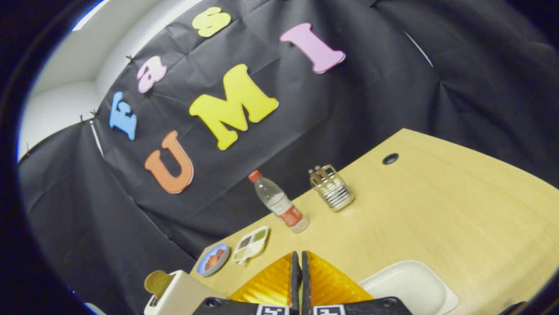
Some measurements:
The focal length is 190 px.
Query: Let me check the distance from the point at [243, 181] to the wooden table at [459, 206]. Reply in plain English.
Result: They're about 857 mm apart.
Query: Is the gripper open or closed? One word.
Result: Closed
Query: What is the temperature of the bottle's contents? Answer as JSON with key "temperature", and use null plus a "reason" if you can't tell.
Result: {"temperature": null, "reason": "Temperature can't be determined from a photo."}
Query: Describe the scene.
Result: A gripper is over a light wooden table holding a bottle, a metal rack, some dishes and a white tray. Behind the table hangs a black cloth decorated with large colorful letters.
